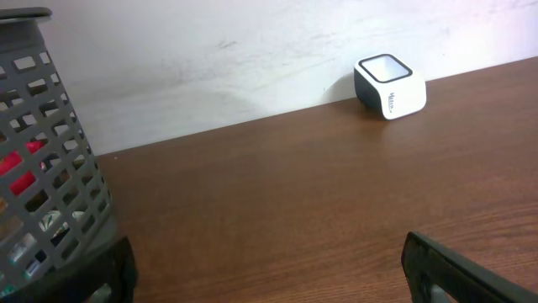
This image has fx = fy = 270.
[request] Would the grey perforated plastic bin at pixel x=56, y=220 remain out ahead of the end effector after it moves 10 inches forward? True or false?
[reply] false
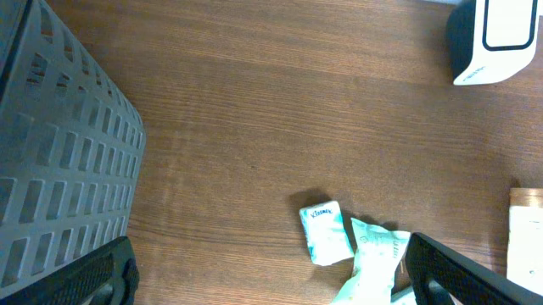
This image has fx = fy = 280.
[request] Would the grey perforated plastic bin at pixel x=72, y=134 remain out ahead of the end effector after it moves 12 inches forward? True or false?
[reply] false
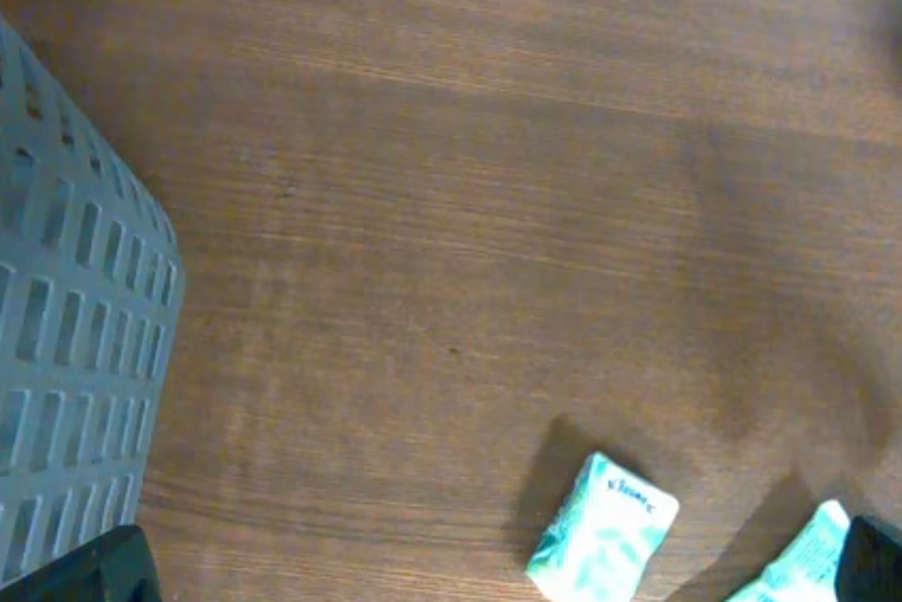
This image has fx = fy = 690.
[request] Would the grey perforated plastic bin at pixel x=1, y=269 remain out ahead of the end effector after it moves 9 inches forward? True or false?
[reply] false
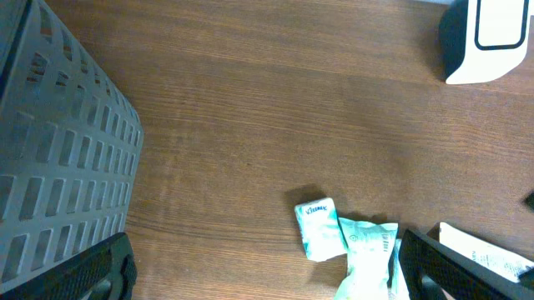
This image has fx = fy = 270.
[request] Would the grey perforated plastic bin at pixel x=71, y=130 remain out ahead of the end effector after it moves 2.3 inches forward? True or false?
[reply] true
